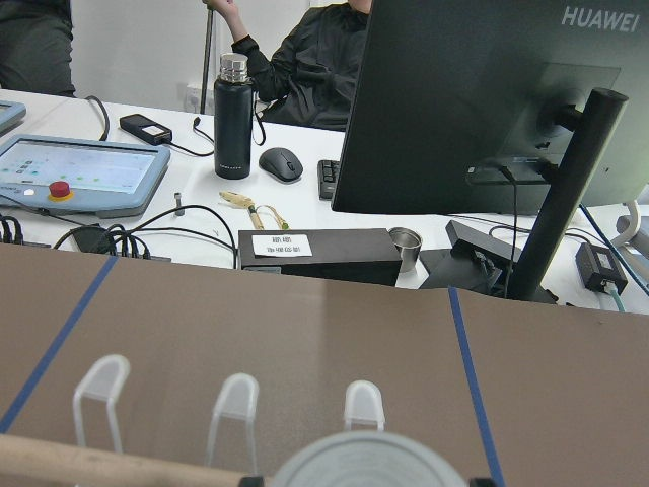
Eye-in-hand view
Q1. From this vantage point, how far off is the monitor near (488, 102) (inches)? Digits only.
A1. 21.8

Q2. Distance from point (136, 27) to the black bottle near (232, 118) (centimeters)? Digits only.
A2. 167.9

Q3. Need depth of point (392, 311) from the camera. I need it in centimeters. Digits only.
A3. 52.5

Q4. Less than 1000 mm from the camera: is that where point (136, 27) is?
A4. Nope.

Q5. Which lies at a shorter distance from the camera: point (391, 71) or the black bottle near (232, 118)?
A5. point (391, 71)

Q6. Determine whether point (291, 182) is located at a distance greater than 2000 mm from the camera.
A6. Nope.

